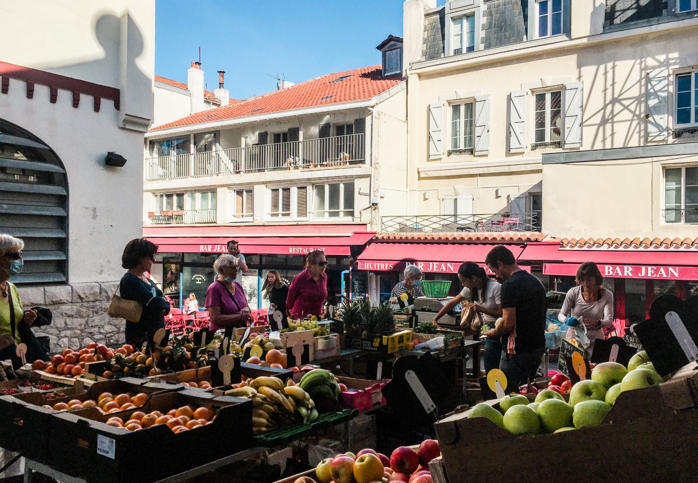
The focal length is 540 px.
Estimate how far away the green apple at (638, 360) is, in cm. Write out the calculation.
Edges: (627, 368), (649, 358)
True size: about 10.9 cm
Size in the image = sqrt((649 - 627)^2 + (368 - 358)^2) = 24 px
Distance = focal length * true size / size in the image = 540 * 10.9 / 24 = 245.2 cm
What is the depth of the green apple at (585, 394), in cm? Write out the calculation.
Edges: (568, 396), (606, 390)
True size: about 14.3 cm
Size in the image = sqrt((606 - 568)^2 + (396 - 390)^2) = 38 px
Distance = focal length * true size / size in the image = 540 * 14.3 / 38 = 203.2 cm
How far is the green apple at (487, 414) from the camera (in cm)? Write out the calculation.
Edges: (469, 410), (503, 421)
True size: about 12.6 cm
Size in the image = sqrt((503 - 469)^2 + (421 - 410)^2) = 36 px
Distance = focal length * true size / size in the image = 540 * 12.6 / 36 = 189.0 cm
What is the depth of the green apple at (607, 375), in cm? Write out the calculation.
Edges: (596, 364), (620, 382)
True size: about 12.1 cm
Size in the image = sqrt((620 - 596)^2 + (382 - 364)^2) = 30 px
Distance = focal length * true size / size in the image = 540 * 12.1 / 30 = 217.8 cm
